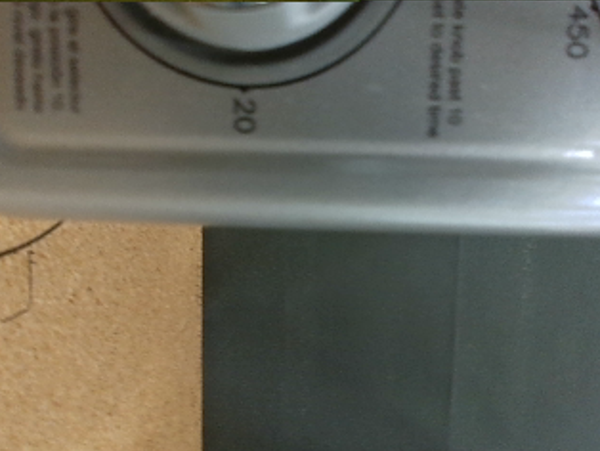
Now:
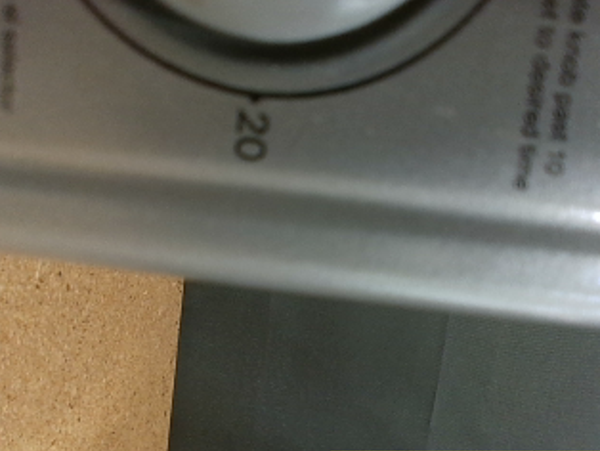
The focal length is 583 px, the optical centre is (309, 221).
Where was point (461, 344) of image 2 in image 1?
[472, 332]
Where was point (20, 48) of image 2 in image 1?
[82, 71]
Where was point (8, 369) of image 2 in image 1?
[52, 378]
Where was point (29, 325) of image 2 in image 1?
[67, 337]
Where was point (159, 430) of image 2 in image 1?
[192, 440]
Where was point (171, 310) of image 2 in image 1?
[192, 323]
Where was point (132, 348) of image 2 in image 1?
[160, 359]
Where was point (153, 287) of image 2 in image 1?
[174, 301]
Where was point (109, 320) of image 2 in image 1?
[137, 332]
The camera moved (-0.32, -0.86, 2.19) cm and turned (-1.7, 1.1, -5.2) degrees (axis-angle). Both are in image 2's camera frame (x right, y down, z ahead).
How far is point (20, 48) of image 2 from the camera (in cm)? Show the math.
Same point in image 1: (82, 71)
Lens distortion: small
With the camera's turn undone = (82, 71) rotated by (1.7, -1.1, 5.2) degrees = (83, 30)
Disparity in x = 83 − 20 = 63 px
Pixels from centre = 83 − 309 = -226 px
Depth = (focal length × move right − pixels from centre × move ahead) ÷ disparity = (583 × (-0.32) − (-226) × 2.19) ÷ 63 = (-186.56 − (-494.94)) ÷ 63 = 308.38 ÷ 63 = 4.9 cm
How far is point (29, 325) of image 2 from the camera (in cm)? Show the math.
Same point in image 1: (67, 337)
Lens distortion: small
With the camera's turn undone = (67, 337) rotated by (1.7, -1.1, 5.2) degrees = (46, 297)
Disparity in y = 297 − 325 = -28 px
Pixels from centre = 297 − 221 = 76 px
Depth = (focal length × move down − pixels from centre × move ahead) ÷ disparity = (583 × (-0.86) − 76 × 2.19) ÷ (-28) = (-501.38 − 166.44) ÷ (-28) = -667.82 ÷ (-28) = 23.9 cm
